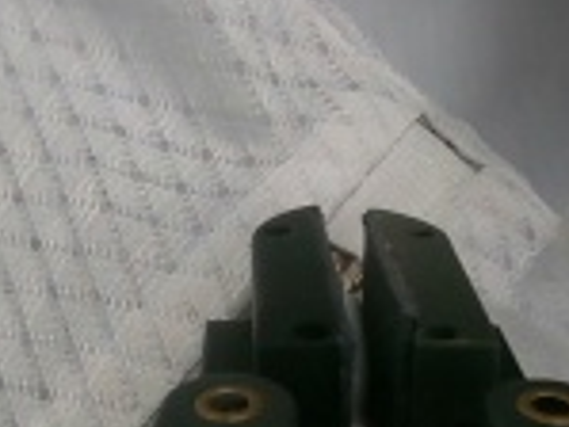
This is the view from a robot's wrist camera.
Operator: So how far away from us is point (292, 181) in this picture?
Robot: 138 millimeters.
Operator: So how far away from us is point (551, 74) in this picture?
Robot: 217 millimeters.
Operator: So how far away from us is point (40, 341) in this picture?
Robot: 130 millimeters.
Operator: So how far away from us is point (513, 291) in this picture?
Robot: 147 millimeters.
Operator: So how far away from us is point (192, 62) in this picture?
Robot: 151 millimeters.
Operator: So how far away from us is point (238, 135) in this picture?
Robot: 147 millimeters.
